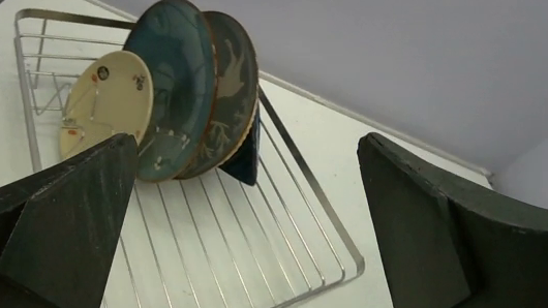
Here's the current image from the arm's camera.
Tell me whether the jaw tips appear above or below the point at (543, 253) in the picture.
above
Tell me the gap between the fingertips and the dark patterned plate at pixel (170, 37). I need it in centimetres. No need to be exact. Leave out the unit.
33
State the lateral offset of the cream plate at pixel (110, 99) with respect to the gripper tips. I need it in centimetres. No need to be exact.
left: 17
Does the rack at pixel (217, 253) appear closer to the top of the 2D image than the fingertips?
no
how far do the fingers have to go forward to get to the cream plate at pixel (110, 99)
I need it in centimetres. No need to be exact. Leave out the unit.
20
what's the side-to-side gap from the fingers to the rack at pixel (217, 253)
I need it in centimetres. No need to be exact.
left: 5
